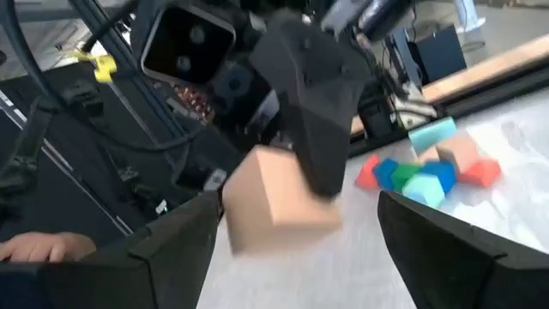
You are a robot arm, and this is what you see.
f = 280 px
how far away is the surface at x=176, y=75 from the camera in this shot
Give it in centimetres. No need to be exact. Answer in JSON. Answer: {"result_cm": 15}
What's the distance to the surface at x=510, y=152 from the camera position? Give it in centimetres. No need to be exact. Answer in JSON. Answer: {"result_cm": 33}
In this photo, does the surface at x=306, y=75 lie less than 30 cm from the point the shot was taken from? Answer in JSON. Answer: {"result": true}
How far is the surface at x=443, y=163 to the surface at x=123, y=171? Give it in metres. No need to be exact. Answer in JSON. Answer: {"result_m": 0.67}
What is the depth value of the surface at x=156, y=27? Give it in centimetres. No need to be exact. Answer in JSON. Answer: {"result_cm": 14}
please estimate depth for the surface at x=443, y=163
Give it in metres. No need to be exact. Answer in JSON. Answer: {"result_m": 0.33}
